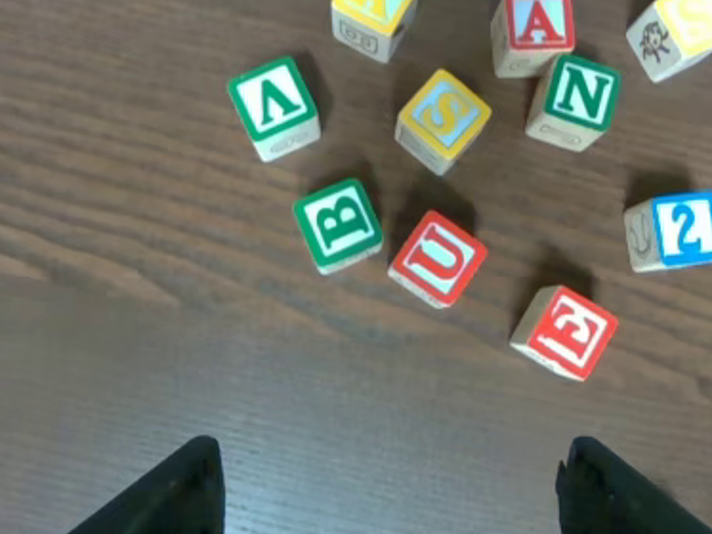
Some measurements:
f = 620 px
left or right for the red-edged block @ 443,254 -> The answer is right.
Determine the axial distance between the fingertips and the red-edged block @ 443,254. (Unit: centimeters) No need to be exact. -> Close to 16 cm.
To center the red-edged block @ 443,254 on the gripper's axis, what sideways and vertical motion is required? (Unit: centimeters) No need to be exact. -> The gripper should go 2 cm right and 4 cm down.
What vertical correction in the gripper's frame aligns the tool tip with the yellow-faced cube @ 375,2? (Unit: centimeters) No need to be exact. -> It's 5 cm up in the gripper's frame.
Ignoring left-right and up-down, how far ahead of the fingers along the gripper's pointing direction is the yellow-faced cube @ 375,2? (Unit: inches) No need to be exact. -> 9 in.
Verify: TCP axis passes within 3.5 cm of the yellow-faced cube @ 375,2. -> No
